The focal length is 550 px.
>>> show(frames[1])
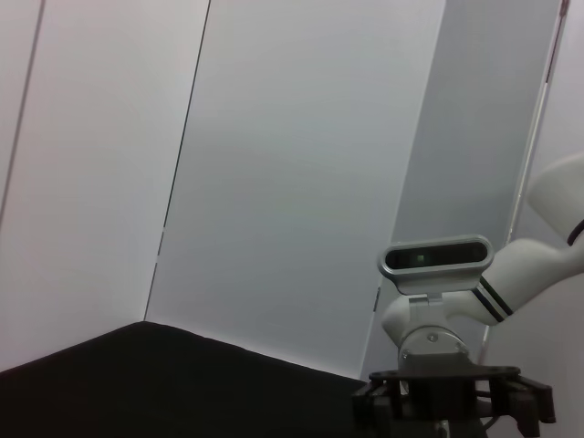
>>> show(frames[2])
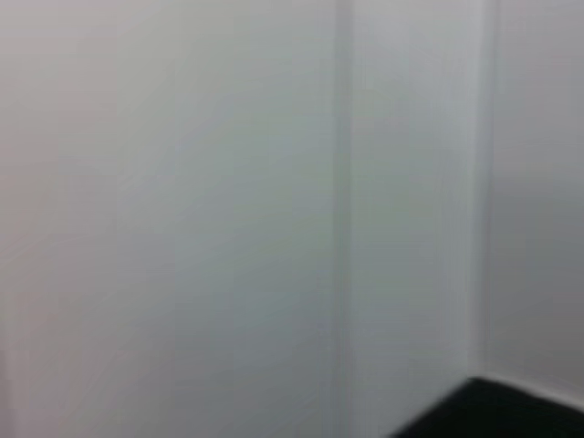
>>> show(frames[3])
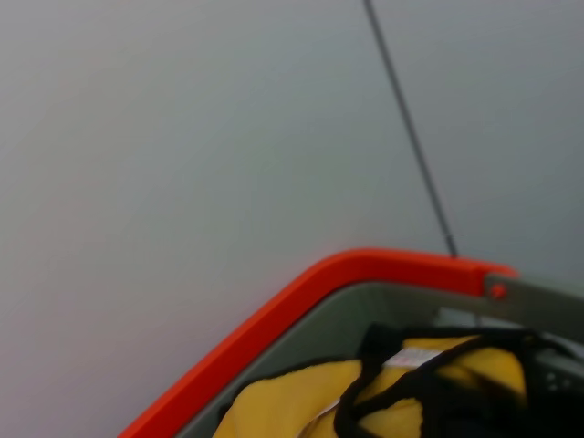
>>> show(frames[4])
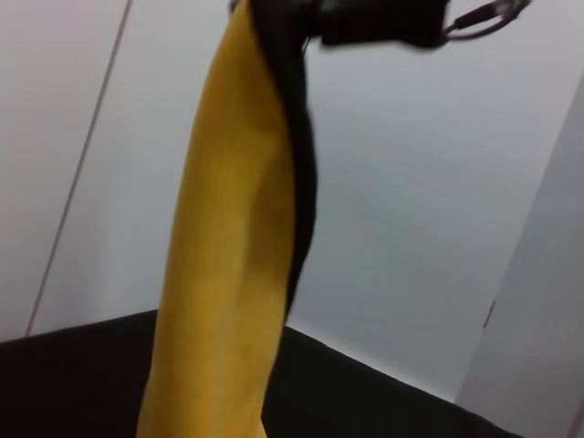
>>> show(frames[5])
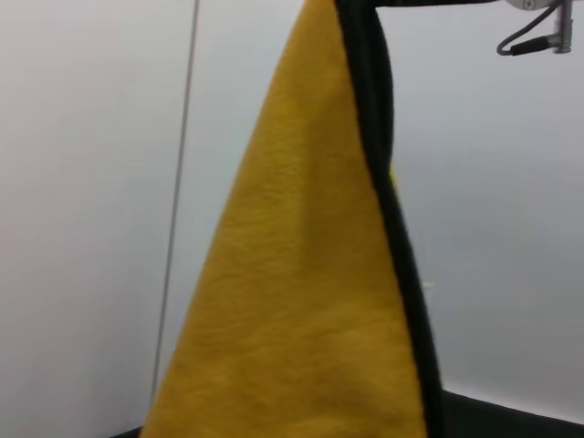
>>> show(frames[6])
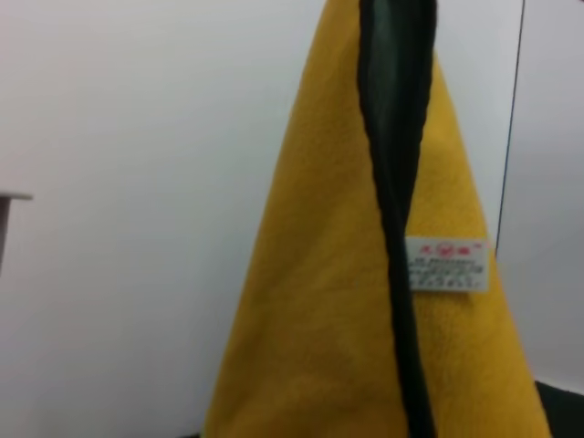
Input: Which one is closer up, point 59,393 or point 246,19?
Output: Point 59,393.
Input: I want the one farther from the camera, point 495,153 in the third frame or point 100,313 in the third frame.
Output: Point 495,153 in the third frame.
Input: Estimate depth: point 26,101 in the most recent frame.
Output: Around 14.9 in.
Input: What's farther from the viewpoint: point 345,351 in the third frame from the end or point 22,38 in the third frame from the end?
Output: Point 345,351 in the third frame from the end.
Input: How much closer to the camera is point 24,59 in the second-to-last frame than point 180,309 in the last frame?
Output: 2.5 in.
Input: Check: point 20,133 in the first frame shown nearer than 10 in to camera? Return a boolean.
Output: False
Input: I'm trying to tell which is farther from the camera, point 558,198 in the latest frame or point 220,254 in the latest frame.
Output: Point 558,198 in the latest frame.
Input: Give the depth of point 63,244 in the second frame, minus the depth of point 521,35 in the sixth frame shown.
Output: -17.0 in.
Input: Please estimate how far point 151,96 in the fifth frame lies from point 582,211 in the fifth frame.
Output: Around 22.9 in.
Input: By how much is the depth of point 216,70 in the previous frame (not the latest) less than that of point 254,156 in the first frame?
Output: 14.3 in.
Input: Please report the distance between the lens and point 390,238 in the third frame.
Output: Around 16.6 in.
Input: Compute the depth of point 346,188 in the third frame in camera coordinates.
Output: Around 15.5 in.
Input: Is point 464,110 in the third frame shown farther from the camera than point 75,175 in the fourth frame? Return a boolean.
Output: False
